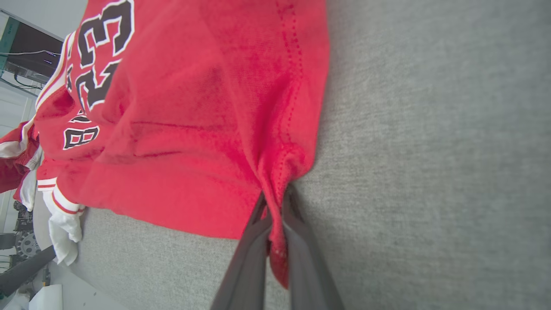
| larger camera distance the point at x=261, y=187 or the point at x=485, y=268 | The point at x=261, y=187 |
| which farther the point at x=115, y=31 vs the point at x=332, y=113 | The point at x=115, y=31 |
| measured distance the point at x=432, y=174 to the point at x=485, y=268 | 1.1 in |
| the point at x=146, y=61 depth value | 3.8 in |
